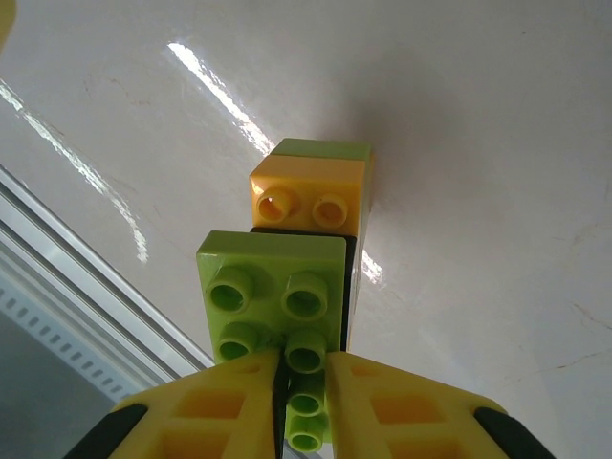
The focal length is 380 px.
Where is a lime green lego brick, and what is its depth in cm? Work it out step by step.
Pixel: (273, 287)
Edges: (204, 299), (342, 306)
Apparent span = √((342 - 204)² + (306 - 299)²) = 138 px
Physical span ≈ 3.1 cm
Distance from the camera = focal length × physical span / apparent span = 380 × 3.1 / 138 = 8.5 cm
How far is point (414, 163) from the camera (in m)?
0.170
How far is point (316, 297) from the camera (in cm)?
8.6
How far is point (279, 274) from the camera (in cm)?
8.5
